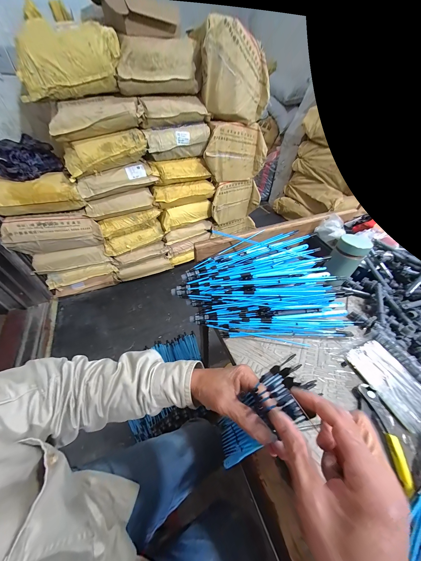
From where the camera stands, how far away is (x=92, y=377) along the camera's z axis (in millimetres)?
266

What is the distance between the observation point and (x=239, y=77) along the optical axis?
944mm

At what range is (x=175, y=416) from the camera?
2.211ft

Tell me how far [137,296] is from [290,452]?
1.335 metres

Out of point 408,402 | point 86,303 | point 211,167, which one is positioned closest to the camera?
point 408,402

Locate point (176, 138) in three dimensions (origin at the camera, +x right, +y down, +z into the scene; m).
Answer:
(-0.181, -0.762, 1.010)

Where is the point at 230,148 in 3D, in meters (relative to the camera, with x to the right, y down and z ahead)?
(0.124, -0.833, 1.190)

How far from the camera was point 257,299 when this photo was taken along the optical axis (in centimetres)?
36.8

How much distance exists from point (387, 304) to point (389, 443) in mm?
268

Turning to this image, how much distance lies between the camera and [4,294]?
1.165 m

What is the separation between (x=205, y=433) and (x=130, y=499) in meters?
0.181

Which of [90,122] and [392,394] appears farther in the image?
[90,122]

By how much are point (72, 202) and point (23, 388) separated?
1.096m

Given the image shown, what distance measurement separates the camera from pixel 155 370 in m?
0.274

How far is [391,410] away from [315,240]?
367mm

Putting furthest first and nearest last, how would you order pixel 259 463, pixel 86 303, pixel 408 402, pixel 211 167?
pixel 86 303 > pixel 211 167 > pixel 259 463 > pixel 408 402

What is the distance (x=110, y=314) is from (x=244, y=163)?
4.379 feet

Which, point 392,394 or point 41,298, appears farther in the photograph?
point 41,298

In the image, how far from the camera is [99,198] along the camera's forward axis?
3.483ft

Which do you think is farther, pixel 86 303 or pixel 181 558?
pixel 86 303

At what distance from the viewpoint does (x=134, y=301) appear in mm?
1321

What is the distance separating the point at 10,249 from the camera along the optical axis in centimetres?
100.7

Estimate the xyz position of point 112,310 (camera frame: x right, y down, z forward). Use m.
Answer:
(-0.655, 0.201, 1.263)
